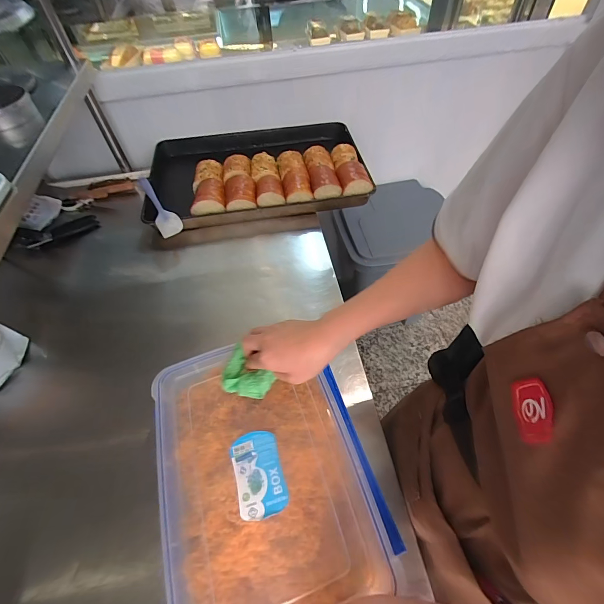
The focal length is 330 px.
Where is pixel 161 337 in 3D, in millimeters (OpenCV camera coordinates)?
(-350, 88, 835)

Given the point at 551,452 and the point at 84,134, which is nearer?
the point at 551,452

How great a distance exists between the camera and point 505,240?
0.747ft

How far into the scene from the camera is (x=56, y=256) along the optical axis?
3.103 ft

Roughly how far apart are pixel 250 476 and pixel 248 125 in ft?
3.604

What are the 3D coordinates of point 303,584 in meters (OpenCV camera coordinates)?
(0.002, 0.307, 0.360)

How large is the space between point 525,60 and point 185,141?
43.89 inches

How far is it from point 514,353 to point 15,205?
1152 mm

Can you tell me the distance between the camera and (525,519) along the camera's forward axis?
22.4 centimetres

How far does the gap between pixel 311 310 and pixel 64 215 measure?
0.820m

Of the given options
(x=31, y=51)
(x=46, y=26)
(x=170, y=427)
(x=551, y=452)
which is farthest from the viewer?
(x=31, y=51)

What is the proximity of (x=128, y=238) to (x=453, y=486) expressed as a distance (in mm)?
1111

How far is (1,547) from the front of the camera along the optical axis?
27.24 inches

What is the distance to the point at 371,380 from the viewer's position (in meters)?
1.446

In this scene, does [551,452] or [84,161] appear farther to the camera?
[84,161]

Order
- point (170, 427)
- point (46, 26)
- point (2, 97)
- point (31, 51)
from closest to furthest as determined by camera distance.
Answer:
point (170, 427) < point (2, 97) < point (46, 26) < point (31, 51)

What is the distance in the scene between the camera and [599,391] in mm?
176

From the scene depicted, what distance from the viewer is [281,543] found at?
38.2cm

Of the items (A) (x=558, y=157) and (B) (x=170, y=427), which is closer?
(A) (x=558, y=157)

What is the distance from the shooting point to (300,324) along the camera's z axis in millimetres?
415

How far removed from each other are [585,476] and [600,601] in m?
0.078

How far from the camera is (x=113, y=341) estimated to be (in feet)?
2.665

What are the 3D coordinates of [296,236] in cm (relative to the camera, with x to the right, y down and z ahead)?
(-1.3, -16.7, 84.2)
